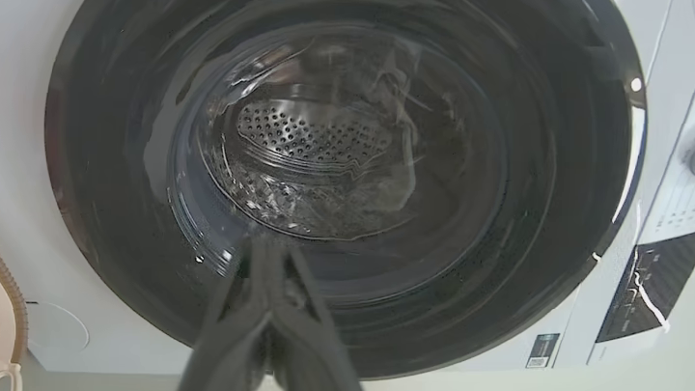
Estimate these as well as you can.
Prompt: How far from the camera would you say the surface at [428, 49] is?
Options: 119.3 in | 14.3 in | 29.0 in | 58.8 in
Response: 14.3 in

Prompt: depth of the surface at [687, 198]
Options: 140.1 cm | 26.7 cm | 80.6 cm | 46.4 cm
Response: 46.4 cm

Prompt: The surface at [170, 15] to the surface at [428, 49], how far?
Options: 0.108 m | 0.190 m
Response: 0.190 m

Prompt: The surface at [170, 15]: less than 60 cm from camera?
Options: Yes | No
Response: Yes

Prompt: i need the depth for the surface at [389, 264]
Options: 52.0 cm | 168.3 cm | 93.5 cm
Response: 52.0 cm

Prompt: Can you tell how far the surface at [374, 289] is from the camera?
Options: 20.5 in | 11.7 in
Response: 20.5 in

